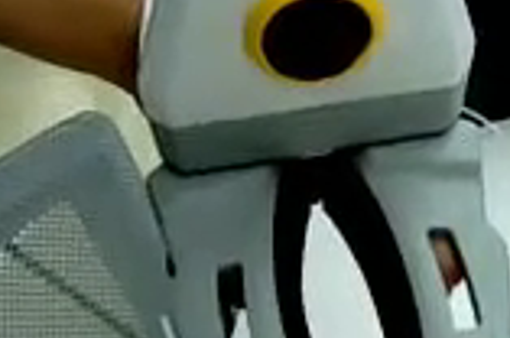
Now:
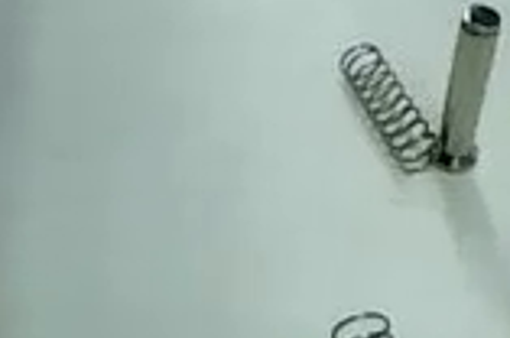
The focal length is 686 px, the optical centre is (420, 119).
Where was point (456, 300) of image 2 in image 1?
out of view
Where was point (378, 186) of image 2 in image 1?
out of view
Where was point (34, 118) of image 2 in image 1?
out of view
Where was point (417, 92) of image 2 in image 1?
out of view
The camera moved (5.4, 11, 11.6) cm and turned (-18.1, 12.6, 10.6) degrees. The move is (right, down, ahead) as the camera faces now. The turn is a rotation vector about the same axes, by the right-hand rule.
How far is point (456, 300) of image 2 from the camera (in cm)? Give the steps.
Match in image 1: out of view, so can't triangulate
Estimated depth: about 18.8 cm
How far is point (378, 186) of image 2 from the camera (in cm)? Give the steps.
Match in image 1: out of view, so can't triangulate
Estimated depth: about 21.5 cm
